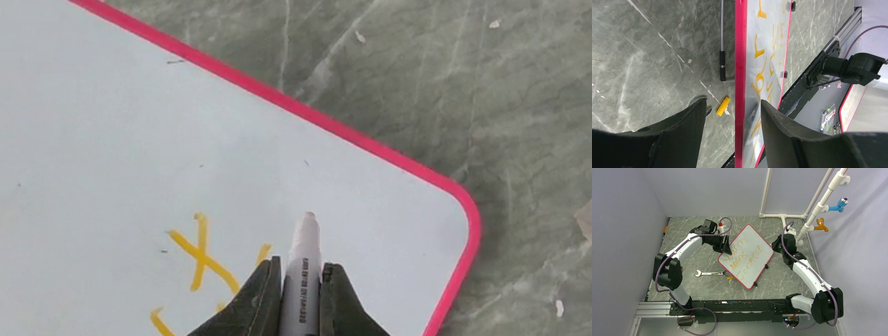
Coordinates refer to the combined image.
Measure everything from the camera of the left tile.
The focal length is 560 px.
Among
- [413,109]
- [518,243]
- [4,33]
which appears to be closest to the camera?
[4,33]

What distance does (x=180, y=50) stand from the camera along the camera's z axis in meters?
0.231

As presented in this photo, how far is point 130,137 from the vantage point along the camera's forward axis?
0.235m

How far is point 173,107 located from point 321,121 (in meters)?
0.061

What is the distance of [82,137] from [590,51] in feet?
0.812

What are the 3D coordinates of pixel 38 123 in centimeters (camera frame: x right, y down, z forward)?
(-10.4, -1.8, 23.3)

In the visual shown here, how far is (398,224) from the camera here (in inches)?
9.50

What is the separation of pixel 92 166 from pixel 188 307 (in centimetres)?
7.2

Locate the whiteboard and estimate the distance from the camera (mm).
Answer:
(90,129), 234 mm

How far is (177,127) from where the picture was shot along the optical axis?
9.24 inches

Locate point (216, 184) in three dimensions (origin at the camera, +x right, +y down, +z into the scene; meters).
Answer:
(-0.033, 0.007, 0.238)

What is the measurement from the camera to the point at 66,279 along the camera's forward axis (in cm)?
24.0

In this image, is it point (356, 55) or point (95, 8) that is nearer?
point (95, 8)

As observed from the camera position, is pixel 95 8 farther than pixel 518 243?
No

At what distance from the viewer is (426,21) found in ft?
1.058

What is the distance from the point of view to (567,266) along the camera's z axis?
10.45 inches

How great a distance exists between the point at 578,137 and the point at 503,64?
0.183 ft

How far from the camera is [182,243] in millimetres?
240

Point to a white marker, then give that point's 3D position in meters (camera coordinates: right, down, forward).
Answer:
(299, 285), at (0.001, 0.025, 0.116)
